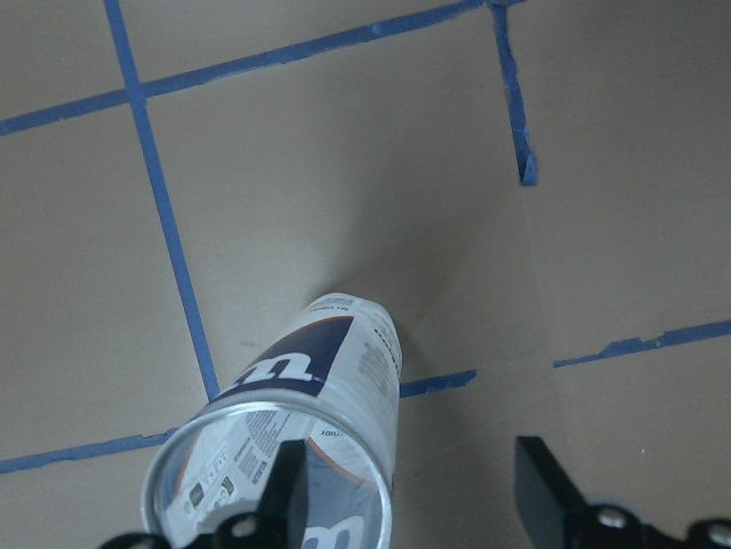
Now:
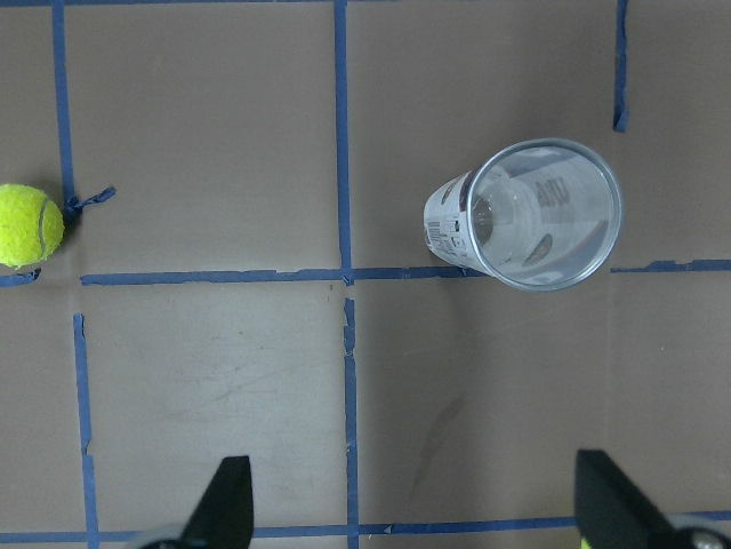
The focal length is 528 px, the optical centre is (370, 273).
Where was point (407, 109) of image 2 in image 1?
[249, 214]
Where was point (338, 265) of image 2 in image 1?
hidden
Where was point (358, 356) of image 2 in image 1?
hidden
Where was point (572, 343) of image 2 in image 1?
hidden
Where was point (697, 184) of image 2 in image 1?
[651, 232]
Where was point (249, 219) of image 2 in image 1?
[96, 381]
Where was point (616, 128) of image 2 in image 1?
[524, 182]
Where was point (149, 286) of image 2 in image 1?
[7, 475]
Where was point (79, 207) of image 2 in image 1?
out of view
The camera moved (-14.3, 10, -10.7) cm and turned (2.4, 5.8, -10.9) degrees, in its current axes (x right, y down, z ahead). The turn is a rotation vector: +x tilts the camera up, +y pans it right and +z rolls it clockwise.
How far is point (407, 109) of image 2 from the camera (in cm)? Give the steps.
Match in image 1: (249, 214)
Lens distortion: small
With the camera's turn undone = (249, 214) rotated by (-2.4, -5.8, 10.9) degrees = (204, 207)
Disparity in x = 204 − 407 = -203 px
Pixels from centre = 204 − 370 = -166 px
Depth = (focal length × move right − pixels from centre × move ahead) ÷ disparity = (528 × (-14.3) − (-166) × (-10.7)) ÷ (-203) = (-7550.4 − 1776.2) ÷ (-203) = -9326.6 ÷ (-203) = 45.9 cm
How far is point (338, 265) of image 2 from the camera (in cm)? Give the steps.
Match in image 1: hidden, so can't triangulate
Depth by eye ≈ 47.2 cm
